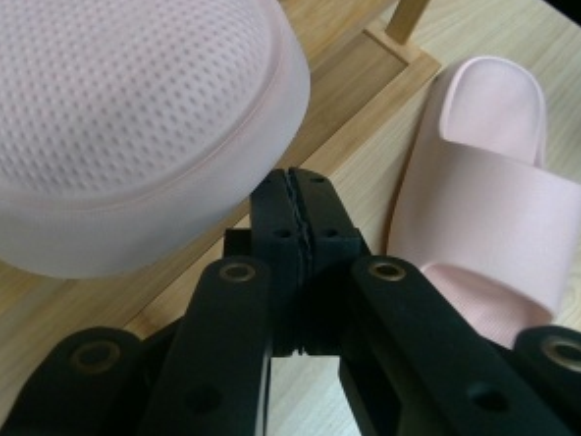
I want to know how far the slipper at (x=65, y=109) is from the camera. I need it in metres. Answer in JSON.
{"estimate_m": 0.085}
Report the depth difference of the point at (x=527, y=215) with respect to the point at (x=273, y=189). I need it in metres. Answer in JSON.
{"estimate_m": 0.144}
How far is the slipper at (x=65, y=109) to the point at (x=273, y=189)? I need it in metres. Answer in JSON.
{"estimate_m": 0.052}
